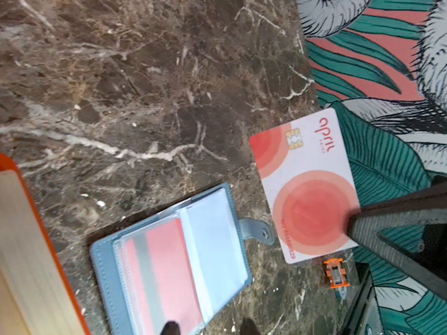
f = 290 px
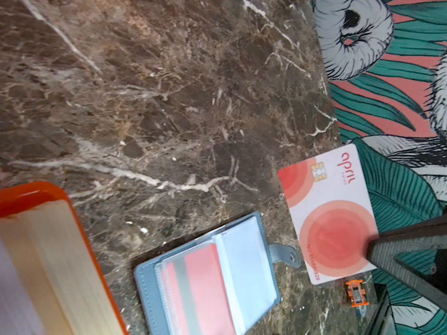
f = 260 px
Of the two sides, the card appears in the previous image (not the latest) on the right.
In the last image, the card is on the right.
